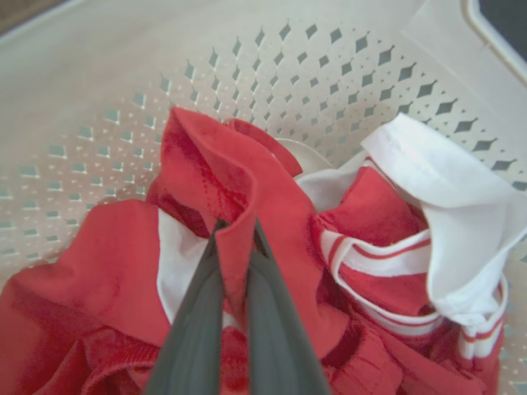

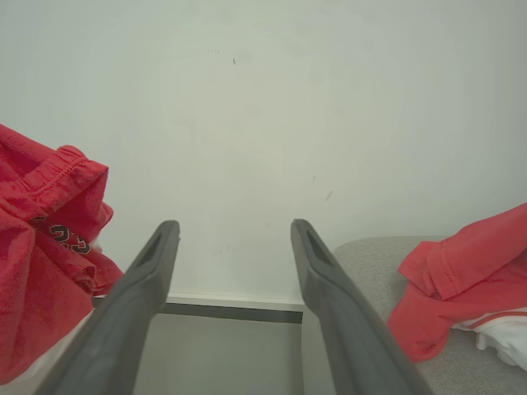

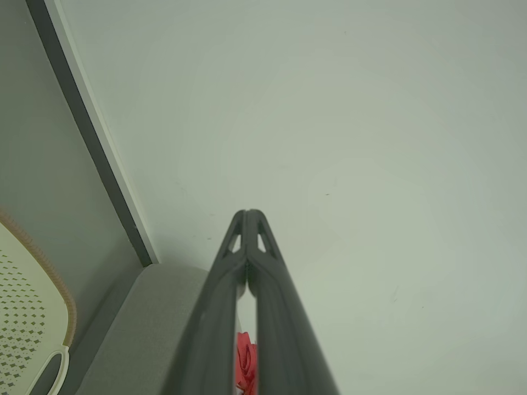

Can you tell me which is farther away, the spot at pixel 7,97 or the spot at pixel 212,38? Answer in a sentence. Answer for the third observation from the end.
Of the spot at pixel 7,97 and the spot at pixel 212,38, the more distant from the viewpoint is the spot at pixel 212,38.
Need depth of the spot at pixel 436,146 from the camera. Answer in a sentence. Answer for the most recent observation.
The picture puts the spot at pixel 436,146 at a depth of 51.9 cm.
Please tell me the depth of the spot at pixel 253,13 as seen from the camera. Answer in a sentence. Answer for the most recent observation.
By my estimate, the spot at pixel 253,13 is 46.7 cm from the camera.
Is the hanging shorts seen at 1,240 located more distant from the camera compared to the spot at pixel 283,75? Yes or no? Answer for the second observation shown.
no
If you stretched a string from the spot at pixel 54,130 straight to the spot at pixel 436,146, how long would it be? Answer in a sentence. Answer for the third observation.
The spot at pixel 54,130 and the spot at pixel 436,146 sit about 75.8 cm from each other.
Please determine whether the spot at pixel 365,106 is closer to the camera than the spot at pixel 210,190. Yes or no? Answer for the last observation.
yes
